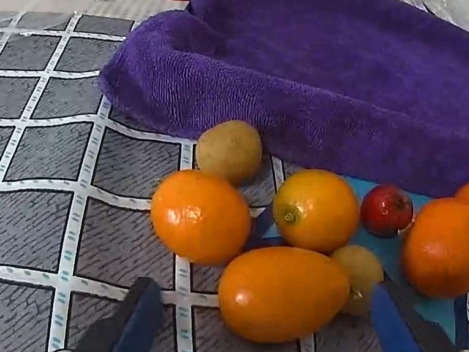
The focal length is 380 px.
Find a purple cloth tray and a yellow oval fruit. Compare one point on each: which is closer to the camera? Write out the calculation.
Purple cloth tray: at (349, 80), depth ≈ 23.4 cm
Yellow oval fruit: at (277, 293), depth ≈ 10.6 cm
Comparison: 10.6 < 23.4
Closer to the camera: yellow oval fruit
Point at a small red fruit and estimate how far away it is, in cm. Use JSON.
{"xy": [386, 207], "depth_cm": 15.2}
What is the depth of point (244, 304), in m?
0.106
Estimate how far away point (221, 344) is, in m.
0.114
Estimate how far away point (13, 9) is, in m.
0.193
